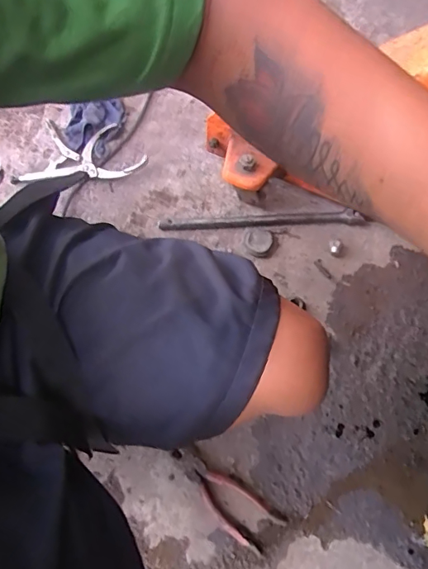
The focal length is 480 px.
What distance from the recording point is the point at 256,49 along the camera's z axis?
0.239 metres

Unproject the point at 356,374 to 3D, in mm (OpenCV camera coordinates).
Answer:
(219, 138, 733)

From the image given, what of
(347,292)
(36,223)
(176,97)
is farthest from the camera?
(176,97)

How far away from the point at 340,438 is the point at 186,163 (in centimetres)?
54.3

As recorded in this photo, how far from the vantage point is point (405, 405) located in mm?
718

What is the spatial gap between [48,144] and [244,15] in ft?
2.446

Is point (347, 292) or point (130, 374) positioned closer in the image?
point (130, 374)

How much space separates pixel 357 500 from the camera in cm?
66.5

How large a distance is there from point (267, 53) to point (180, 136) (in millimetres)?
705

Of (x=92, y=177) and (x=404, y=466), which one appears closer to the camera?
(x=404, y=466)

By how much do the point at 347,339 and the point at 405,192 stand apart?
0.575 meters

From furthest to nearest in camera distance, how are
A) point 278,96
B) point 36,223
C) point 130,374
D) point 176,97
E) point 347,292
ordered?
point 176,97 → point 347,292 → point 36,223 → point 130,374 → point 278,96

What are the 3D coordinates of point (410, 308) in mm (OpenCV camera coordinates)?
(320, 39, 777)

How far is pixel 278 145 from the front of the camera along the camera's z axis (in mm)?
257

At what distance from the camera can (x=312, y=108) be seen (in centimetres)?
23.1

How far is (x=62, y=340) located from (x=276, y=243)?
1.586 ft

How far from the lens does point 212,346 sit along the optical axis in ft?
1.325

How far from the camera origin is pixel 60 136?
894mm

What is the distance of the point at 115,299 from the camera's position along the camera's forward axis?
1.329 feet

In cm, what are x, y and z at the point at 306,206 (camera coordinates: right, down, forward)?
(16.2, -13.8, 83.5)

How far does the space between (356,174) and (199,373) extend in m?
0.234

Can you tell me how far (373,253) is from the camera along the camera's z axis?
0.817 m

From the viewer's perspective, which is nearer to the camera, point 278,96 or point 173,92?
point 278,96
